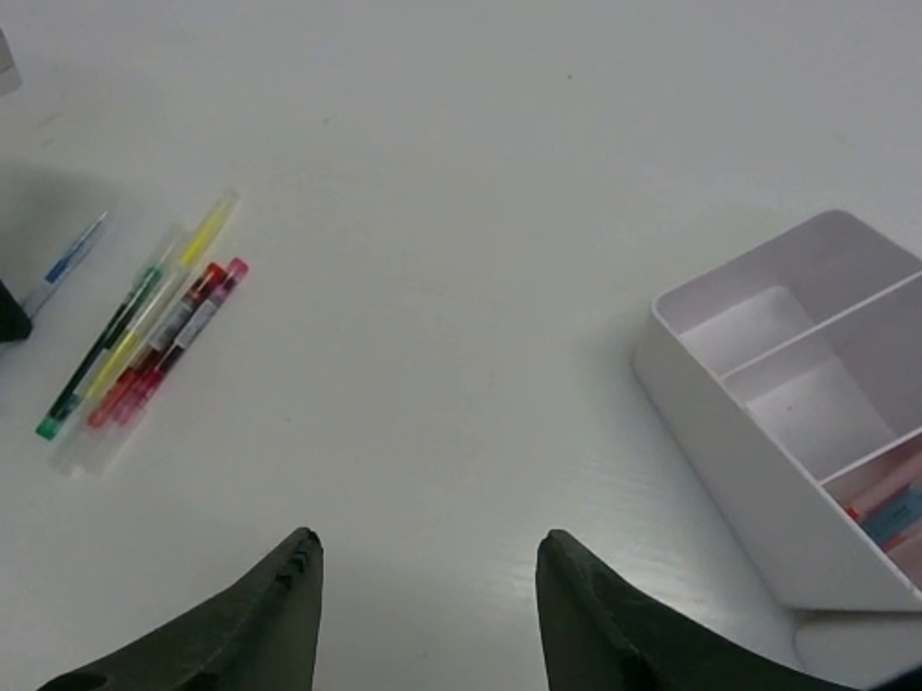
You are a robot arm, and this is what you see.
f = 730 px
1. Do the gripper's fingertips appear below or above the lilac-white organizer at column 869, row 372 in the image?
Below.
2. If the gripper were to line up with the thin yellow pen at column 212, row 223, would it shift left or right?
Left.
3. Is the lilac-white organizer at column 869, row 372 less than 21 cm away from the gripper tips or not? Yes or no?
No.
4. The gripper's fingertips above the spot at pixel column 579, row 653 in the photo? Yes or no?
Yes.
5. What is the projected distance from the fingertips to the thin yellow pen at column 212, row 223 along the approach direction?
28.5 cm.
